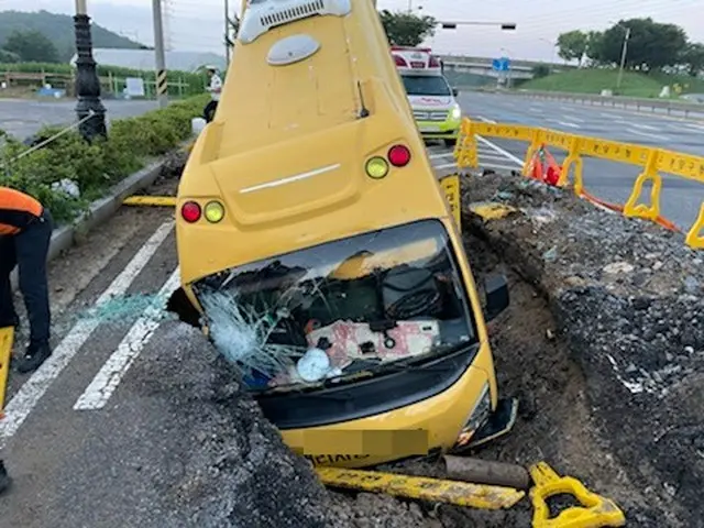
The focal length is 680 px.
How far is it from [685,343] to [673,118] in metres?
33.7

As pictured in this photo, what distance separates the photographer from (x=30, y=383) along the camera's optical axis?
4.62 metres

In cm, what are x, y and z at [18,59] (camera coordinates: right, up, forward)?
(-3787, 2314, 7675)

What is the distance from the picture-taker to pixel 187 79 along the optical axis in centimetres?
4522

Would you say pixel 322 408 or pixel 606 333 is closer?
pixel 322 408

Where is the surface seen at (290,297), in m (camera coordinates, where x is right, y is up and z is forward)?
(-0.34, -0.19, 3.77)

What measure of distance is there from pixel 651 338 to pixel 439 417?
1973 millimetres

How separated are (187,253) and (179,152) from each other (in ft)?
32.5

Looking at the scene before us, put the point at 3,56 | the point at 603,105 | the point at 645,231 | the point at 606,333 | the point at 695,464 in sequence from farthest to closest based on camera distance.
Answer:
the point at 3,56 > the point at 603,105 > the point at 645,231 > the point at 606,333 > the point at 695,464

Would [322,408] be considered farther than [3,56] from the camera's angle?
No

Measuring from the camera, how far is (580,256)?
6.23 meters

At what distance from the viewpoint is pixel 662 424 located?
12.6 ft

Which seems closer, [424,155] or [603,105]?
[424,155]

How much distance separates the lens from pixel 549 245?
6.52 metres

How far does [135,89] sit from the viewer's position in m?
42.8

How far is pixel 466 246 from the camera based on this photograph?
7672mm

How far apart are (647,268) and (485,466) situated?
10.1 feet

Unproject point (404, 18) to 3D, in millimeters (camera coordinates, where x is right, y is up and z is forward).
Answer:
(4247, 19983, 55000)

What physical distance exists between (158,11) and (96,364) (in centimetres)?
1759

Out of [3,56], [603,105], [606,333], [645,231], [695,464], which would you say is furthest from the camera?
[3,56]

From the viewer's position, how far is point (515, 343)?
552 centimetres

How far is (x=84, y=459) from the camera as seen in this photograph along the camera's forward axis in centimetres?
378

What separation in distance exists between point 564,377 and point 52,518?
10.9 feet
